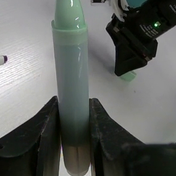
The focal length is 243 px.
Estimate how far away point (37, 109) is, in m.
0.39
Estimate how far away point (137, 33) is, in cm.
40.7
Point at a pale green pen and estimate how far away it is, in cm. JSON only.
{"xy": [71, 78], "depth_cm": 10.7}
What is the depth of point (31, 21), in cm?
45.7
